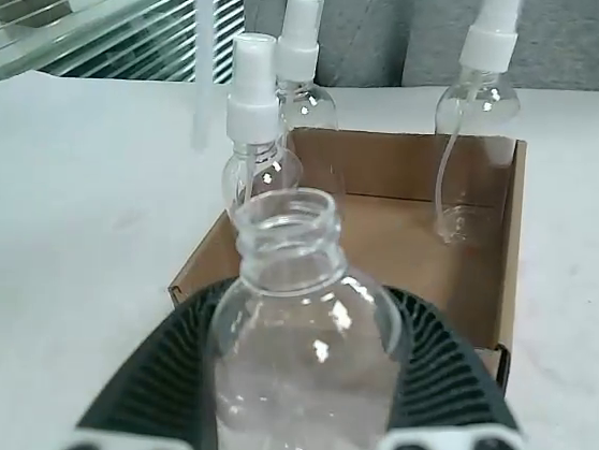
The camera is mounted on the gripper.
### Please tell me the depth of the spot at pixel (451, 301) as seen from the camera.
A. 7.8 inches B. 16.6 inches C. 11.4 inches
C

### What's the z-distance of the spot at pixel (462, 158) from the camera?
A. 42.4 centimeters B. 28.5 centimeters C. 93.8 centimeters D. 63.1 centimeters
B

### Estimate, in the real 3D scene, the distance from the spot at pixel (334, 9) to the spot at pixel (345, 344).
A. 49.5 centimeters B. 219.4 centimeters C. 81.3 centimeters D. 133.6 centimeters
A

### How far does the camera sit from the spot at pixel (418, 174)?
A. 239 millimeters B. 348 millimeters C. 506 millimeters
B

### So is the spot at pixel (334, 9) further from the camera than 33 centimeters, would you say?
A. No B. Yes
B

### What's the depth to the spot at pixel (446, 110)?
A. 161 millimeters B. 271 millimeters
B

